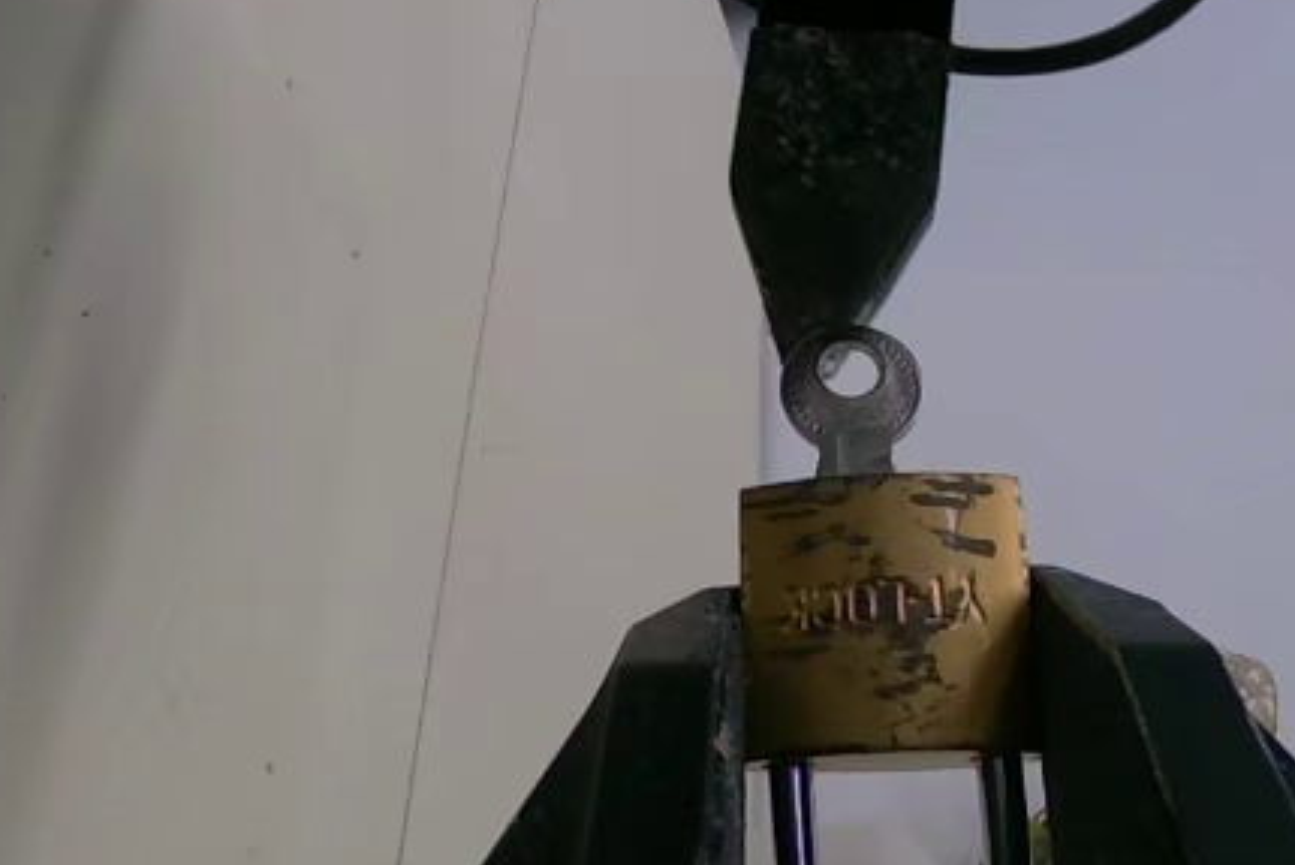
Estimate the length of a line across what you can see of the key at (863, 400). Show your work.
Actual span: about 1.3 cm
Endpoints: (784, 400), (920, 400)
Span in pixels = 920 - 784 = 136 px
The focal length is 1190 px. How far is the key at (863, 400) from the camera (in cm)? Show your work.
Distance = focal length * actual span / span in pixels = 1190 * 1.3 / 136 = 11.4 cm
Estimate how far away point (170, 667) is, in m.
0.233
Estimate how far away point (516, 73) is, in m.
0.439
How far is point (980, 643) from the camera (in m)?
0.094
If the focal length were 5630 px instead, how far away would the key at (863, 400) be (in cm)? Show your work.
Distance = focal length * actual span / span in pixels = 5630 * 1.3 / 136 = 53.8 cm
